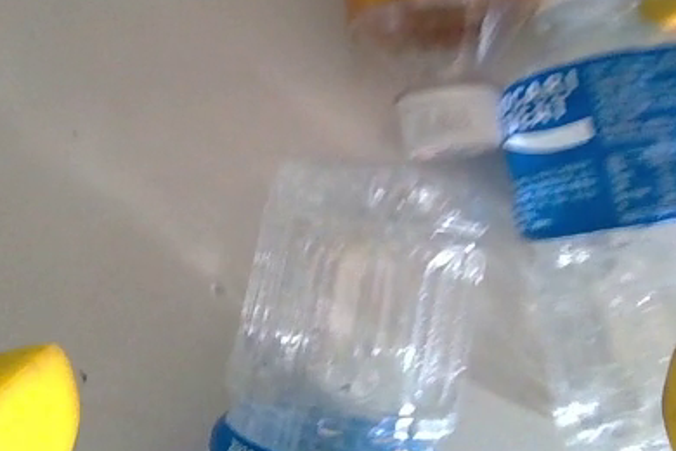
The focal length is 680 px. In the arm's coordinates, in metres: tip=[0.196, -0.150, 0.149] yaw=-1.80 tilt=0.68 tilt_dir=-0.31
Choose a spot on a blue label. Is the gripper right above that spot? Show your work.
Blue label: at (621, 139)
Going straight down, the gripper lands at: (347, 336)
Gap right in the picture ≈ 0.070 m
Gap up in the picture ≈ 0.049 m
Picture right, in the arm's axes = (cos(yaw), sin(yaw)) = (cos(-1.80), sin(-1.80)) = (-0.227, -0.974)
Picture up, in the arm's axes = (-sin(yaw), cos(yaw)) = (0.974, -0.227)
Move = gap right · picture right + gap up · picture up = 0.070 · (-0.227, -0.974) + 0.049 · (0.974, -0.227) = (0.032, -0.079) m
Goal = tip + move = (0.196, -0.150) + (0.032, -0.079) = (0.228, -0.229) m
Length of the move = √(0.032² + (-0.079)²) = 0.085 m
Lined up (within 0.02 m)? 0.085 ≥ 0.02, so no
